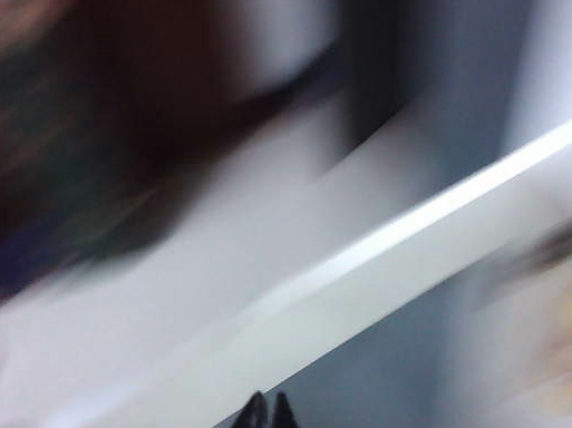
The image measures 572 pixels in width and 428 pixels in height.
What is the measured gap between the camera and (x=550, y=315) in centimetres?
51.9

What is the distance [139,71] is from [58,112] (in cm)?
15.1

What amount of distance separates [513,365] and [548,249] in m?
0.177

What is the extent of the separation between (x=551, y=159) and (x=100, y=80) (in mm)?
730

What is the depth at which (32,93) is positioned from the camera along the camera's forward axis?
2.723 feet

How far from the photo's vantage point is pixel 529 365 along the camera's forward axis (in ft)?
1.860

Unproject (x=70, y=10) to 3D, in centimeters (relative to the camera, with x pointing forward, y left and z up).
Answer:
(75.8, 31.3, 29.7)

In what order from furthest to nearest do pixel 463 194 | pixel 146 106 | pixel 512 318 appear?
pixel 146 106 > pixel 512 318 > pixel 463 194

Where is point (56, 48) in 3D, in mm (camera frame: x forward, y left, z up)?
(788, 347, 251)

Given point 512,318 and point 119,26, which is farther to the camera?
point 119,26

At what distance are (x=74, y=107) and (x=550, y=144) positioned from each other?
0.769m

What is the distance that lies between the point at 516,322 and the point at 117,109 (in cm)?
72.5

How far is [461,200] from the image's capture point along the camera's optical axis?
337mm

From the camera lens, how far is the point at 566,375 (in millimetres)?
615

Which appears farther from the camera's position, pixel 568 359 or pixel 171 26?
pixel 171 26

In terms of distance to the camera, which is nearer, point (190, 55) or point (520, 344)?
point (520, 344)

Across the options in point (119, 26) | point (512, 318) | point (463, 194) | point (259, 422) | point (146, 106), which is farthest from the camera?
point (146, 106)

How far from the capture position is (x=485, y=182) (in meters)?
0.337

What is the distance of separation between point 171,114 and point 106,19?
0.206 metres

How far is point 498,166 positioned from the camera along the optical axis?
343 millimetres

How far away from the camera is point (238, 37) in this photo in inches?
35.30

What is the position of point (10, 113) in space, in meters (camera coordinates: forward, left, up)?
(0.847, 0.444, 0.163)

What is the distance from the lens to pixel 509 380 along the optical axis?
0.568 metres
